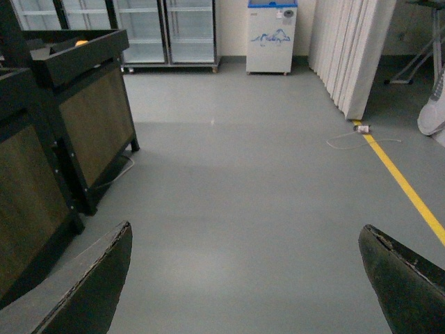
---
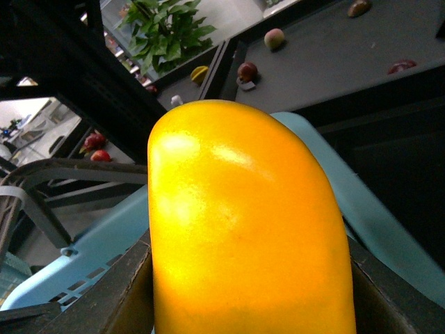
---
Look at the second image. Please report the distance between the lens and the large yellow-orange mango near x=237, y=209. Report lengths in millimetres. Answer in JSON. {"estimate_mm": 66}
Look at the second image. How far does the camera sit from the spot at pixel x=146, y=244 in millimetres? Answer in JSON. {"estimate_mm": 81}
